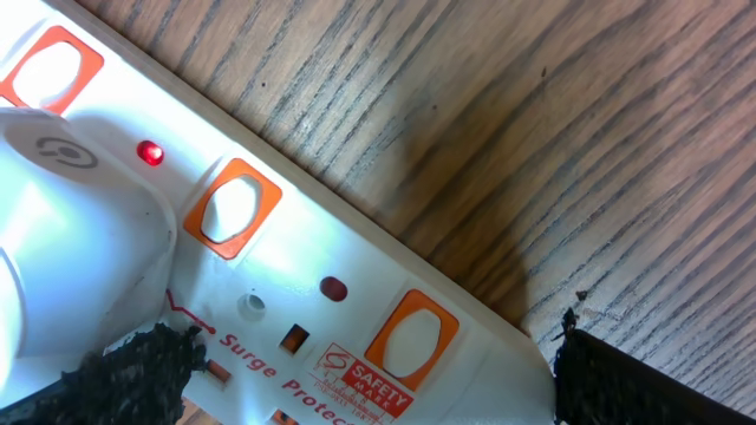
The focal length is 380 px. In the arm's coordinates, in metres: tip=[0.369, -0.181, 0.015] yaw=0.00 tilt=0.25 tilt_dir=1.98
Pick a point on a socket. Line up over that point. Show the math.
Socket: at (353, 294)
Spot straight below the gripper: (374, 351)
Offset right in the picture ≈ -0.005 m
Offset up in the picture ≈ 0.014 m
Picture right, in the arm's axes = (cos(yaw), sin(yaw)) = (cos(0.00), sin(0.00)) = (1.000, 0.000)
Picture up, in the arm's axes = (-sin(yaw), cos(yaw)) = (0.000, 1.000)
Move = offset right · picture right + offset up · picture up = -0.005 · (1.000, 0.000) + 0.014 · (0.000, 1.000) = (-0.005, 0.014) m
Target = tip + move = (0.369, -0.181) + (-0.005, 0.014) = (0.364, -0.167) m
Distance to move = √((-0.005)² + 0.014²) = 0.015 m
Lined up before moving (within 0.02 m)? 0.015 < 0.02, so yes
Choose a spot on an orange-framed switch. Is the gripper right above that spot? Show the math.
Orange-framed switch: at (406, 342)
Spot straight below the gripper: (374, 351)
Offset right in the picture ≈ 0.008 m
Offset up in the picture ≈ 0.002 m
Picture right, in the arm's axes = (cos(yaw), sin(yaw)) = (cos(0.00), sin(0.00)) = (1.000, 0.000)
Picture up, in the arm's axes = (-sin(yaw), cos(yaw)) = (0.000, 1.000)
Move = offset right · picture right + offset up · picture up = 0.008 · (1.000, 0.000) + 0.002 · (0.000, 1.000) = (0.008, 0.002) m
Target = tip + move = (0.369, -0.181) + (0.008, 0.002) = (0.377, -0.179) m
Distance to move = √(0.008² + 0.002²) = 0.008 m
Lined up (within 0.02 m)? 0.008 < 0.02, so yes
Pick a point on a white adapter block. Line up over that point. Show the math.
White adapter block: at (71, 236)
Spot straight below the gripper: (374, 351)
Offset right in the picture ≈ -0.049 m
Offset up in the picture ≈ 0.035 m
Picture right, in the arm's axes = (cos(yaw), sin(yaw)) = (cos(0.00), sin(0.00)) = (1.000, 0.000)
Picture up, in the arm's axes = (-sin(yaw), cos(yaw)) = (0.000, 1.000)
Move = offset right · picture right + offset up · picture up = -0.049 · (1.000, 0.000) + 0.035 · (0.000, 1.000) = (-0.049, 0.035) m
Target = tip + move = (0.369, -0.181) + (-0.049, 0.035) = (0.320, -0.146) m
Distance to move = √((-0.049)² + 0.035²) = 0.060 m
Lined up before moving (within 0.02 m)? 0.060 ≥ 0.02, so no
